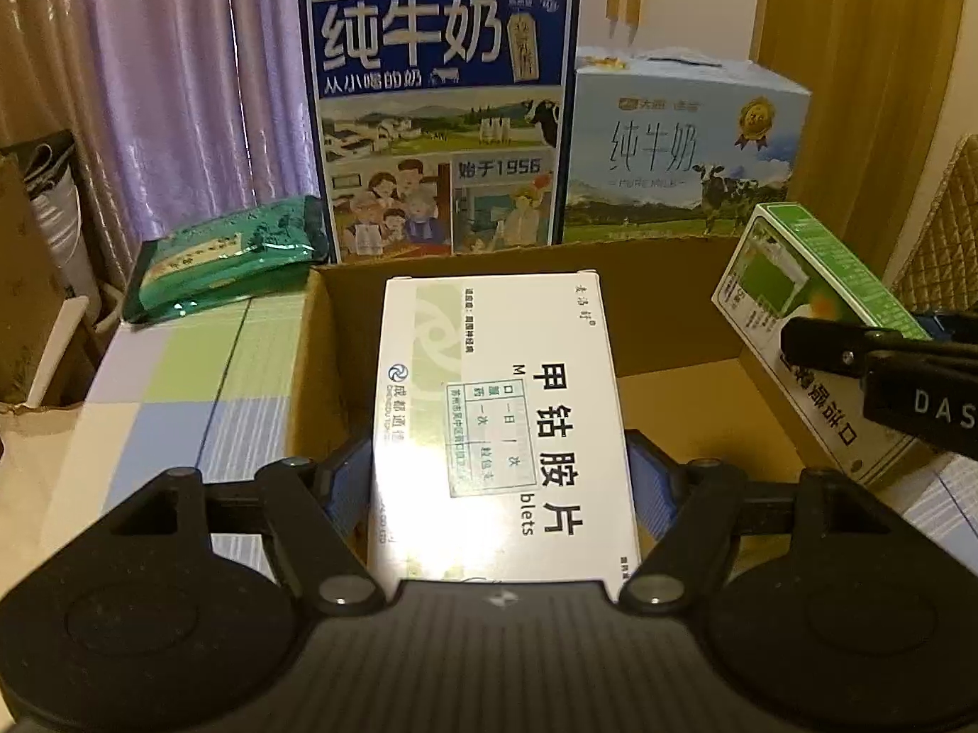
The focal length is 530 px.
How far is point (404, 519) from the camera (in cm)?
12.7
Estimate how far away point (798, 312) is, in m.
0.183
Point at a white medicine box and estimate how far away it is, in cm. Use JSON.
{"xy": [501, 417], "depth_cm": 14.3}
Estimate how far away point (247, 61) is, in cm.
111.1
